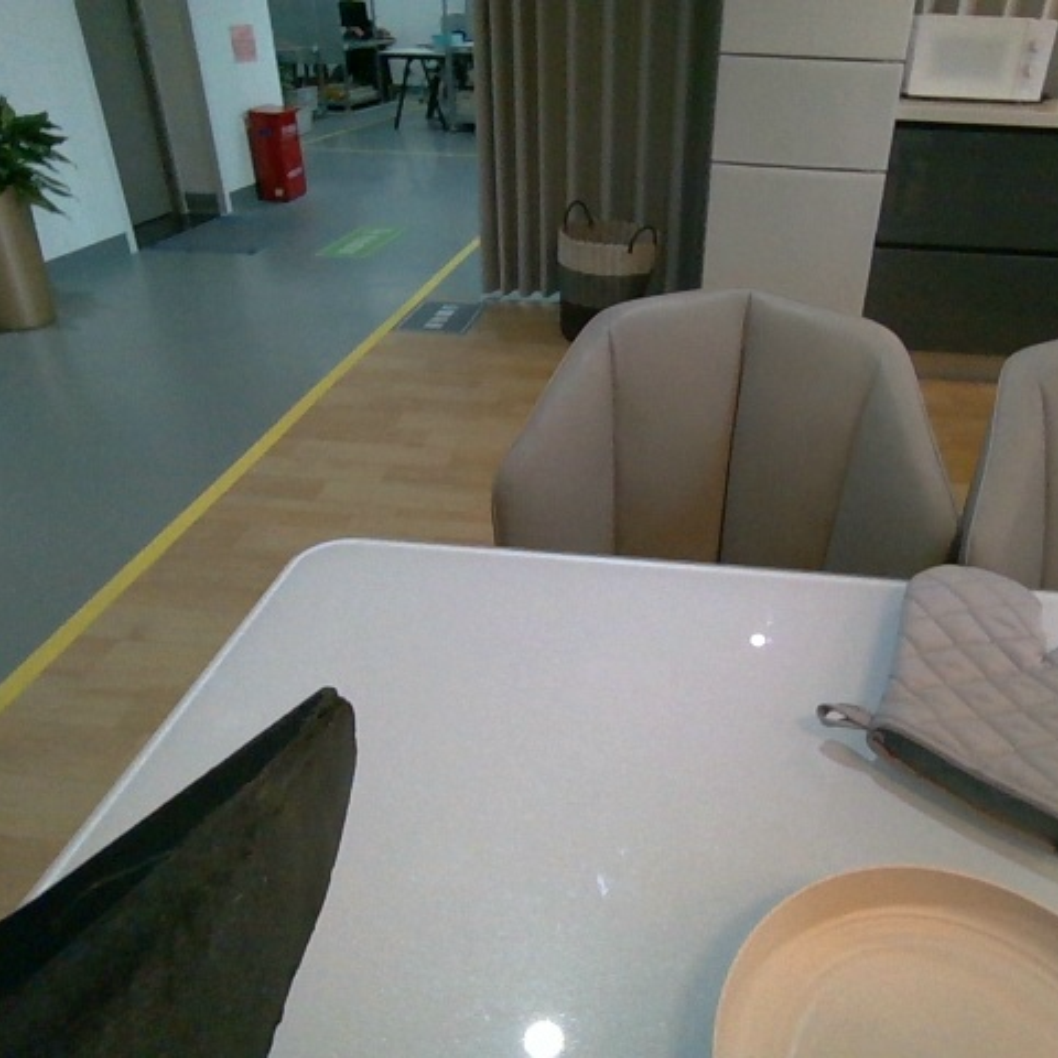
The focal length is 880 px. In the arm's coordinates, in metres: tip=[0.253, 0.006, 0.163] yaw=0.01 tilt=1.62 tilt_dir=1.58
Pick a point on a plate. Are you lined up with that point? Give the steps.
Plate: pixel (942, 970)
Going straight down, the gripper lands: below the picture
Gap right in the picture ≈ 0.158 m
Gap up in the picture ≈ 0.211 m
Picture right, in the arm's axes = (cos(yaw), sin(yaw)) = (cos(0.01), sin(0.01)) = (1.000, 0.010)
Picture up, in the arm's axes = (-sin(yaw), cos(yaw)) = (-0.010, 1.000)
Move = gap right * picture right + gap up * picture up = 0.158 * (1.000, 0.010) + 0.211 * (-0.010, 1.000) = (0.156, 0.213) m
Target = tip + move = (0.253, 0.006) + (0.156, 0.213) = (0.409, 0.219) m
Distance to move = sqrt(0.156^2 + 0.213^2) = 0.264 m
Lined up (within 0.02 m)? 0.264 >= 0.02, so no
